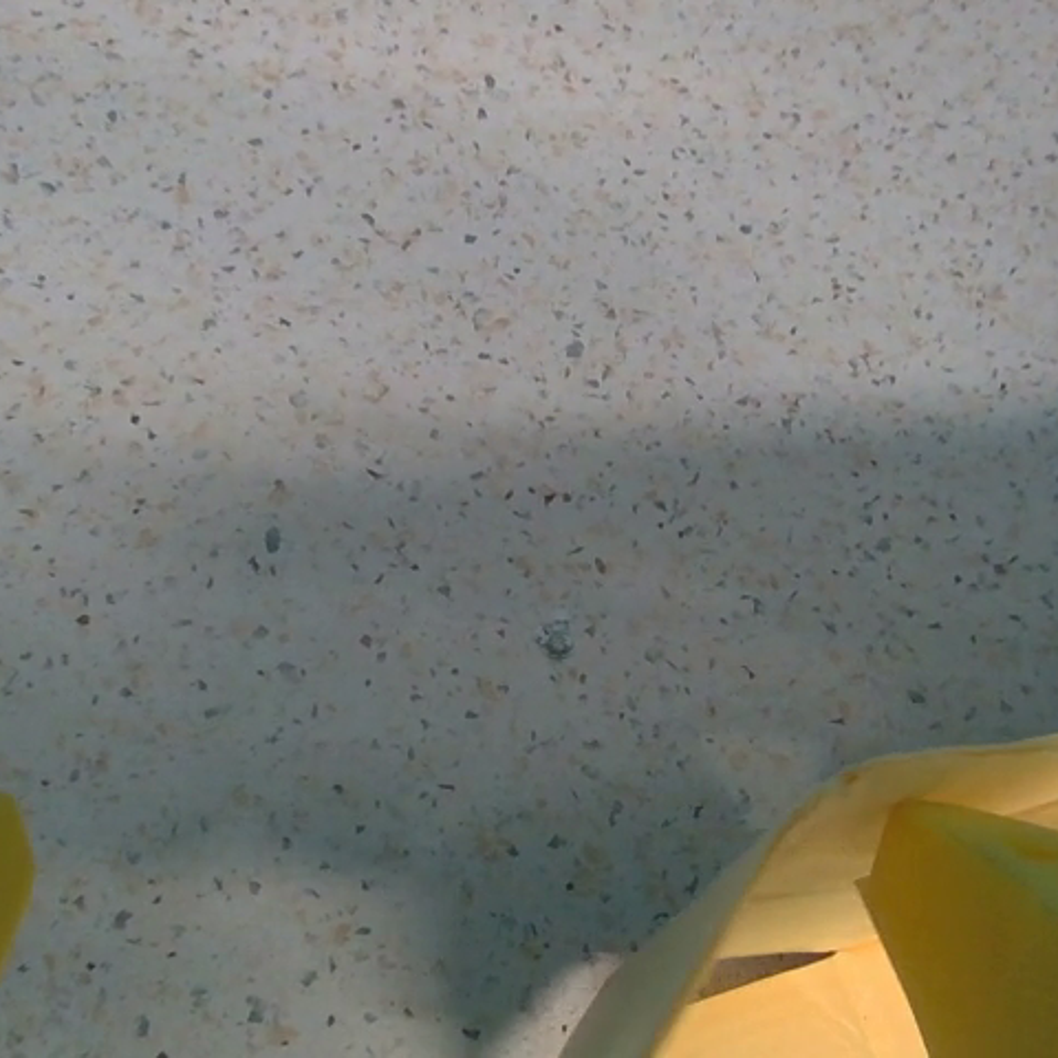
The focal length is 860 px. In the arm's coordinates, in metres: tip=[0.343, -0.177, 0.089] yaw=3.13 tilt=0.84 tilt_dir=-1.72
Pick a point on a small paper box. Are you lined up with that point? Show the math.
Small paper box: at (787, 898)
Going straight down, the gripper lands at: (390, 845)
Gap right in the picture ~ 0.069 m
Gap up in the picture ~ -0.008 m
Picture right, in the arm's axes = (cos(yaw), sin(yaw)) = (cos(3.13), sin(3.13)) = (-1.000, 0.012)
Picture up, in the arm's axes = (-sin(yaw), cos(yaw)) = (-0.012, -1.000)
Move = gap right * picture right + gap up * picture up = 0.069 * (-1.000, 0.012) + (-0.008) * (-0.012, -1.000) = (-0.069, 0.009) m
Target = tip + move = (0.343, -0.177) + (-0.069, 0.009) = (0.274, -0.168) m
Distance to move = sqrt((-0.069)**2 + 0.009**2) = 0.070 m
Lined up (within 0.02 m)? 0.070 >= 0.02, so no
